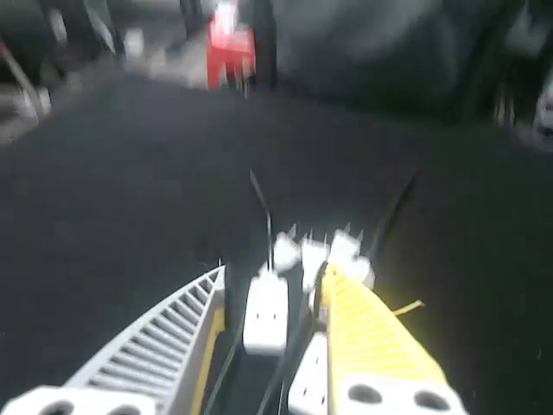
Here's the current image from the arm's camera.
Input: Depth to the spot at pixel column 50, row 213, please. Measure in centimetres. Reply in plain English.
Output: Along the camera's viewing axis, the spot at pixel column 50, row 213 is 37.0 cm out.
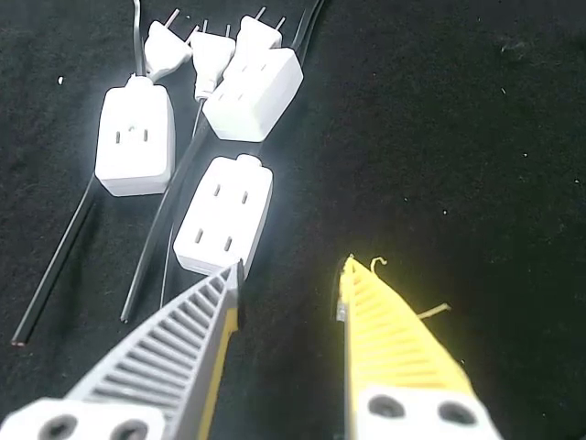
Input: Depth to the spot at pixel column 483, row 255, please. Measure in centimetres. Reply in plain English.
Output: Along the camera's viewing axis, the spot at pixel column 483, row 255 is 18.8 cm out.
